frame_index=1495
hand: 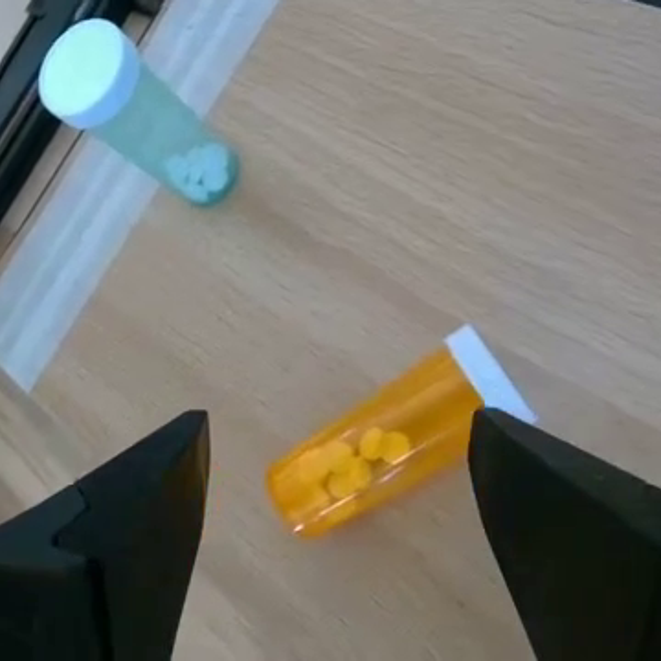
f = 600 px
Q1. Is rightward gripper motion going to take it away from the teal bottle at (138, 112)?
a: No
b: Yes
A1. b

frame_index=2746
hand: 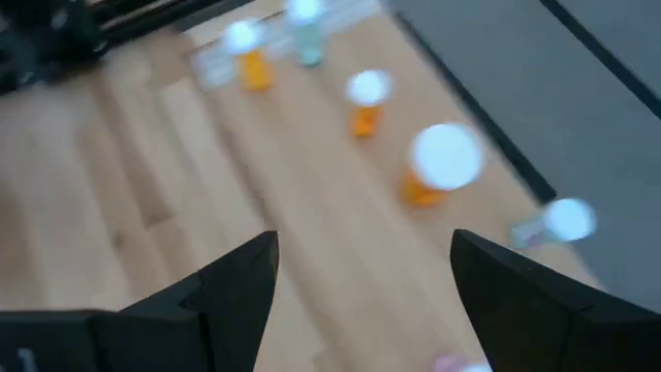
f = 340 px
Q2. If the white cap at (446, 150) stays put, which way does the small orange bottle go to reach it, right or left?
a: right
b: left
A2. a

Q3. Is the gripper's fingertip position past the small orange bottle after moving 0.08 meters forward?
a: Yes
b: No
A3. b

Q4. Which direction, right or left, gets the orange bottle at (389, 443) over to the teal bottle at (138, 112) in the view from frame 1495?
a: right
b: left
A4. b

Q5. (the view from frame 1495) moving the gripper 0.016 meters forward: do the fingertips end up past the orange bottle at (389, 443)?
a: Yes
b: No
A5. b

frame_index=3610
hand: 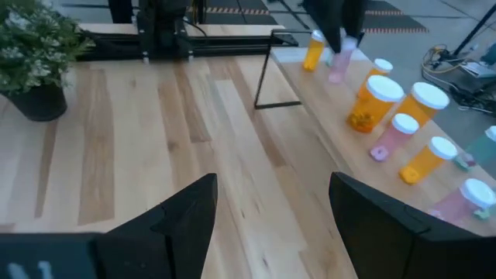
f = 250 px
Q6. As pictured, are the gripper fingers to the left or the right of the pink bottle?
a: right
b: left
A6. b

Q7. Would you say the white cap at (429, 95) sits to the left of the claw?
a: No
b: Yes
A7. a

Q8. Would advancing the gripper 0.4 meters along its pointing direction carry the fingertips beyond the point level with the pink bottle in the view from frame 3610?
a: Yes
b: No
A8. a

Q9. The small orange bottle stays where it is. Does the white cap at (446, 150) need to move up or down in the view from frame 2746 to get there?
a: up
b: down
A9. a

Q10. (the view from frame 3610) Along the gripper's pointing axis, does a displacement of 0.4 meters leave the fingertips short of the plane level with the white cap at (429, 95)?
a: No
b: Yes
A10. a

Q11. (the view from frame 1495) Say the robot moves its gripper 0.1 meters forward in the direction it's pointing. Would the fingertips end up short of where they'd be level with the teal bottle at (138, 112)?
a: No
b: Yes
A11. a

